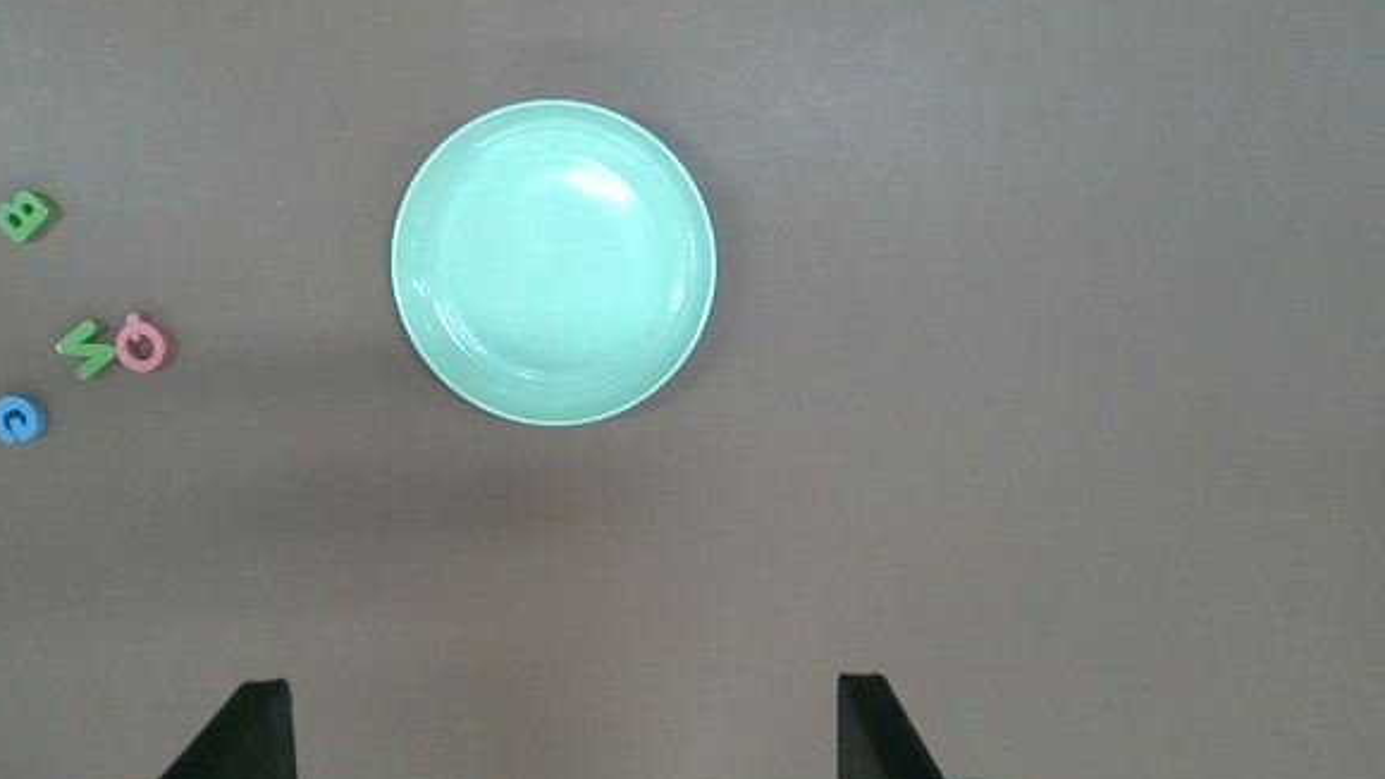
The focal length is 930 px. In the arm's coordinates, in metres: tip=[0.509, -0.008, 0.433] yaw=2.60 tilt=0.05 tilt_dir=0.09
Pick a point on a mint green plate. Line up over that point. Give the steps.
Mint green plate: pixel (555, 247)
Spot straight below the gripper: (631, 352)
Offset right in the image ≈ -0.048 m
Offset up in the image ≈ 0.066 m
Image right, in the arm's axes = (cos(yaw), sin(yaw)) = (cos(2.60), sin(2.60)) = (-0.857, 0.516)
Image up, in the arm's axes = (-sin(yaw), cos(yaw)) = (-0.516, -0.857)
Move = offset right * image right + offset up * image up = -0.048 * (-0.857, 0.516) + 0.066 * (-0.516, -0.857) = (0.007, -0.081) m
New position = tip + move = (0.509, -0.008) + (0.007, -0.081) = (0.516, -0.089) m
Length of the move = sqrt(0.007^2 + (-0.081)^2) = 0.081 m
Lined up to begin with (within 0.02 m)? 0.081 >= 0.02, so no
